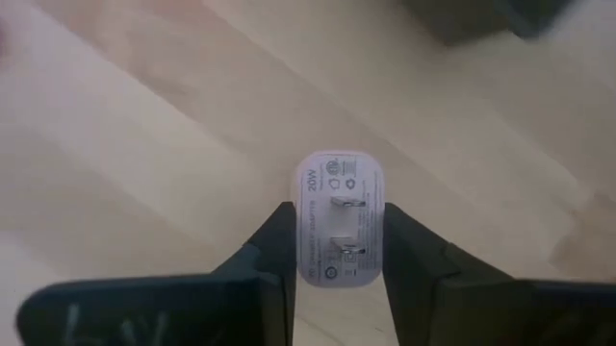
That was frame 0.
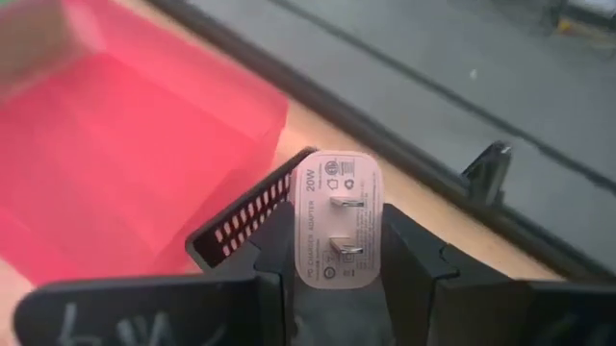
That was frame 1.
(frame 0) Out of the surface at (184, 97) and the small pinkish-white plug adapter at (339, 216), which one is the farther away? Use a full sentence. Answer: Checking the surface at (184, 97) against the small pinkish-white plug adapter at (339, 216), the farther from the camera turns out to be the surface at (184, 97).
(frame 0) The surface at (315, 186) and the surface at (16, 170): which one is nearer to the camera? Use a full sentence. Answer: Out of the surface at (315, 186) and the surface at (16, 170), closest to the camera is the surface at (315, 186).
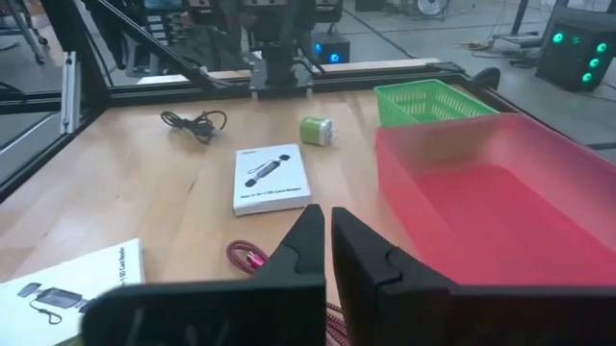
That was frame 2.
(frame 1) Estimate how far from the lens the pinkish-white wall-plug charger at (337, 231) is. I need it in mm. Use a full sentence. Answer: The pinkish-white wall-plug charger at (337, 231) is at a depth of 96 millimetres.
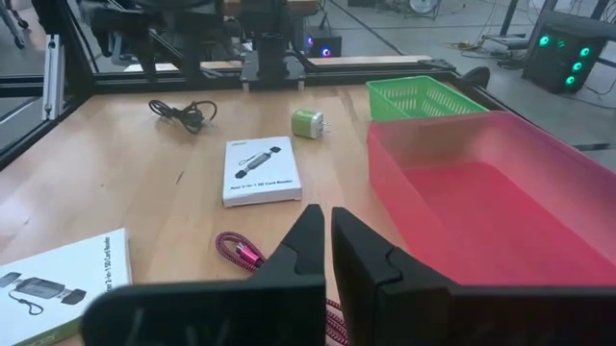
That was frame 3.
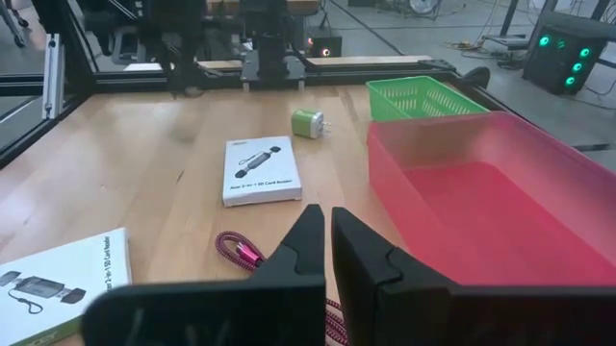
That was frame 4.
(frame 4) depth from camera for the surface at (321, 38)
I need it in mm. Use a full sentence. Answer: From the lens, the surface at (321, 38) is about 2537 millimetres away.
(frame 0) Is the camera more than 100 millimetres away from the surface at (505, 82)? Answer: Yep
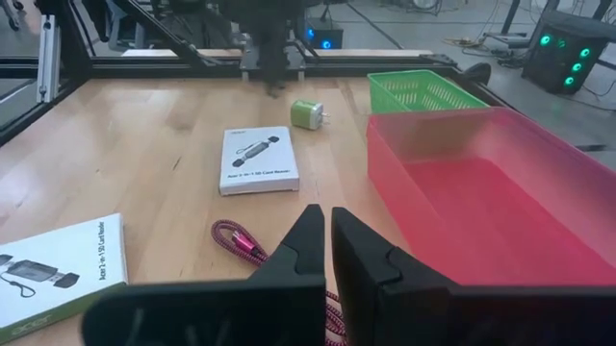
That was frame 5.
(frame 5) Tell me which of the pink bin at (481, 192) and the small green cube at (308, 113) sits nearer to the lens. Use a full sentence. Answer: Between the small green cube at (308, 113) and the pink bin at (481, 192), the nearer to the camera turns out to be the pink bin.
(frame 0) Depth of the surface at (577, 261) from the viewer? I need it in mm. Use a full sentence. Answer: In camera coordinates, the surface at (577, 261) has a depth of 157 millimetres.
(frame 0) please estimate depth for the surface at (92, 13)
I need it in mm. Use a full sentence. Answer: From the lens, the surface at (92, 13) is about 145 millimetres away.
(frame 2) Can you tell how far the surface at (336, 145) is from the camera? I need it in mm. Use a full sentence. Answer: The distance from the camera to the surface at (336, 145) comes out to 457 millimetres.
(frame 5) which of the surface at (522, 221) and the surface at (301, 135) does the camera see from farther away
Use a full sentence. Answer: Of the surface at (522, 221) and the surface at (301, 135), the camera is farther from the surface at (301, 135).
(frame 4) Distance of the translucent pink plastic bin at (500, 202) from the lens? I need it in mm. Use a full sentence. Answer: The camera depth at the translucent pink plastic bin at (500, 202) is 341 millimetres.
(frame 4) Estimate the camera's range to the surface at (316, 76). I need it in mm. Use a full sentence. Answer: The camera is separated from the surface at (316, 76) by 624 millimetres.
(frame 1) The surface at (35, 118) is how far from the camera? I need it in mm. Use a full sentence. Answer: The depth of the surface at (35, 118) is 274 millimetres.
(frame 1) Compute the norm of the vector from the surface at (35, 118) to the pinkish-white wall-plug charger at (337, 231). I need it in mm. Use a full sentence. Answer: Measured in 3D, the distance from the surface at (35, 118) to the pinkish-white wall-plug charger at (337, 231) is 312 millimetres.
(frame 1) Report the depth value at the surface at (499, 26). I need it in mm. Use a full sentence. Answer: The camera sees the surface at (499, 26) at a depth of 2008 millimetres.
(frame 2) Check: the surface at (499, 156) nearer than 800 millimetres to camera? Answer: Yep
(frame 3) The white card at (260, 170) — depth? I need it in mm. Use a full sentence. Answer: In camera coordinates, the white card at (260, 170) has a depth of 363 millimetres.
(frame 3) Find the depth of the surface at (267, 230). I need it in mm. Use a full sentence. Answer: From the lens, the surface at (267, 230) is about 308 millimetres away.
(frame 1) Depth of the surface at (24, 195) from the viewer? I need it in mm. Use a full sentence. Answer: The distance from the camera to the surface at (24, 195) is 237 millimetres.
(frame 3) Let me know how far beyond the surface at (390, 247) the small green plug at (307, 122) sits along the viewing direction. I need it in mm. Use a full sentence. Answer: Measured from the camera, the small green plug at (307, 122) sits behind the surface at (390, 247) by 370 millimetres.
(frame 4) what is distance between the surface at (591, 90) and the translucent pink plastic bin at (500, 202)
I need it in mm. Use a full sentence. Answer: Taking depth into account, the surface at (591, 90) and the translucent pink plastic bin at (500, 202) are 3485 millimetres apart.
